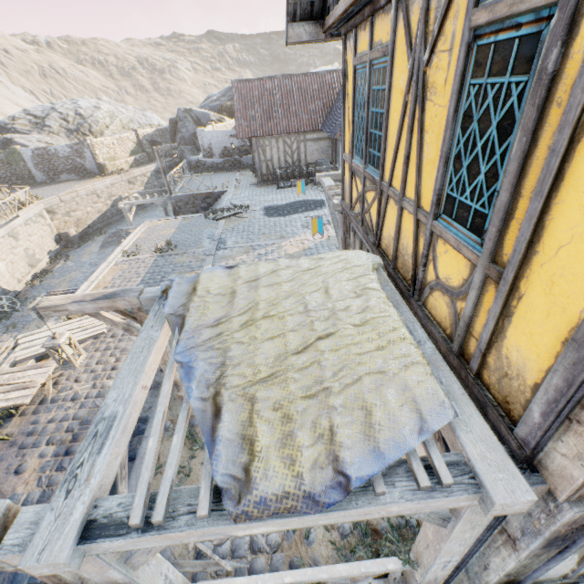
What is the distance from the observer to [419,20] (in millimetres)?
2535

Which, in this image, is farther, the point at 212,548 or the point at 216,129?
the point at 216,129

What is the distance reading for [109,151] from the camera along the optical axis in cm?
2900

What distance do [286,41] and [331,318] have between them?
5383 millimetres

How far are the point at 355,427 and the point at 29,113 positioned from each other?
4855 centimetres

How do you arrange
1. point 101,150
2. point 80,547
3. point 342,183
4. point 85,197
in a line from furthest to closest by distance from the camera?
point 101,150 > point 85,197 > point 342,183 > point 80,547

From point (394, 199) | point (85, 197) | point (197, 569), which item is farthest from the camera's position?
point (85, 197)

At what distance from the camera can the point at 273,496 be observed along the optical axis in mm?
1772

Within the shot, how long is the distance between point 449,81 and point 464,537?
141 inches

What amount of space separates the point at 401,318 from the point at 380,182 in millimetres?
1911

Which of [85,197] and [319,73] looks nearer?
[319,73]

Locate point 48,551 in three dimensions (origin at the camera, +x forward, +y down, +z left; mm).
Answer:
(1709, 1519, 1423)

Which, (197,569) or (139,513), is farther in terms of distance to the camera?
(197,569)

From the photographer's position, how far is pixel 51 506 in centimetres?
190

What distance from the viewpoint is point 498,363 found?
209 cm

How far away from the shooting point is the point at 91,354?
24.7ft

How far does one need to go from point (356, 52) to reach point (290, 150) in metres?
16.1

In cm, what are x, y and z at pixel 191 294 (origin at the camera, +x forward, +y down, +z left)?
(379, 3, 131)

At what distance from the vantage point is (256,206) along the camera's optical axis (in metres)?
16.3

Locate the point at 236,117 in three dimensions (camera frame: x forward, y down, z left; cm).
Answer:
(1883, -1127, 356)

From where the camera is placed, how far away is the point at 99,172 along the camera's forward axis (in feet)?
92.6

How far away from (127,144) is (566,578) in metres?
38.8

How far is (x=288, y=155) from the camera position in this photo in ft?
63.8
